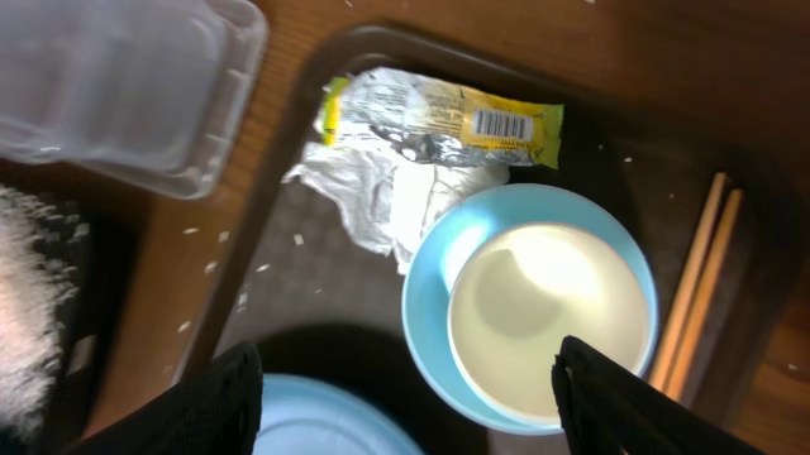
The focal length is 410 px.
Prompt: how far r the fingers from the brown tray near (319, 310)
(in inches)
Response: 6.9 inches

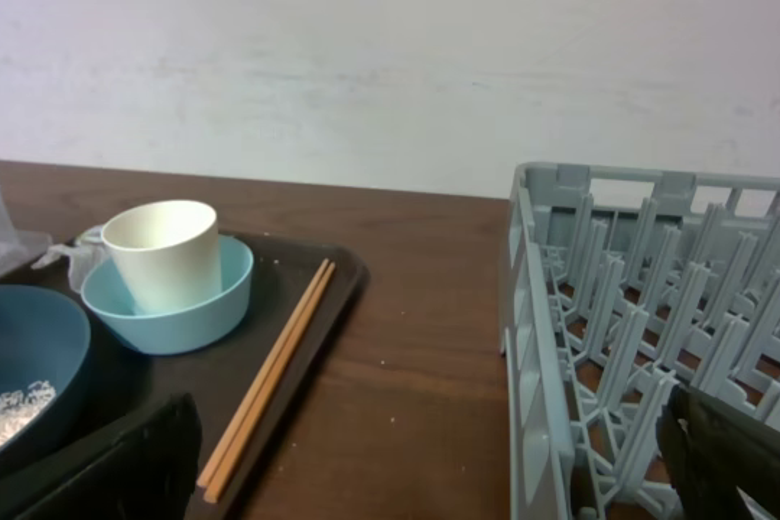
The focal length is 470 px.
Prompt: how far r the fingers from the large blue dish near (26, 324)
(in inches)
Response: 14.1 inches

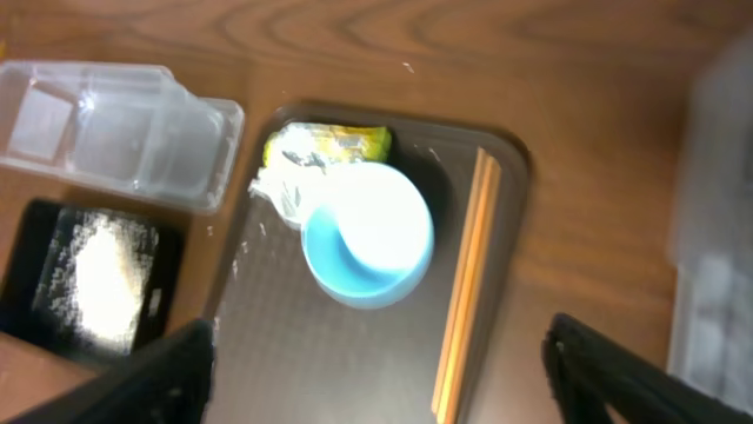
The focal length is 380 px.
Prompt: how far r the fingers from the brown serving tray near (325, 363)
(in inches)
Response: 12.2 inches

